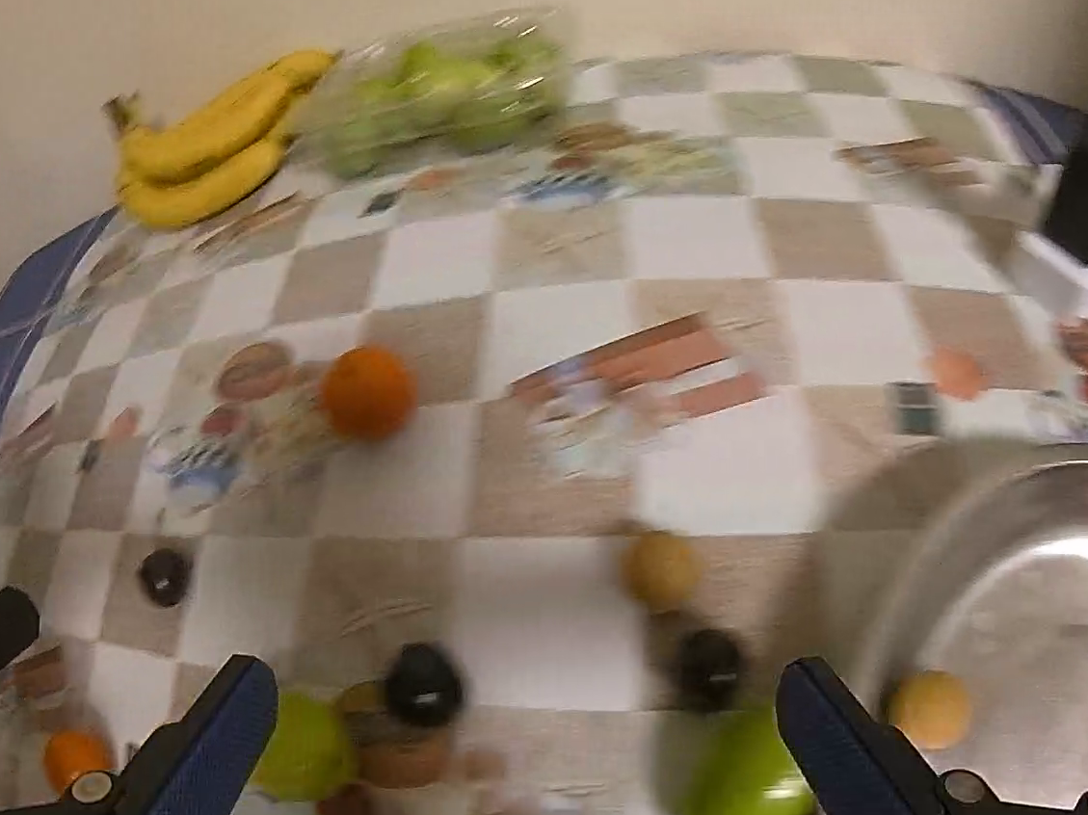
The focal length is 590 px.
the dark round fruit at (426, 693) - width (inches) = 1
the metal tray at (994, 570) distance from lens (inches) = 6
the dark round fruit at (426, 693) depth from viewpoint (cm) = 18
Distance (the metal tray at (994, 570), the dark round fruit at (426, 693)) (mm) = 205
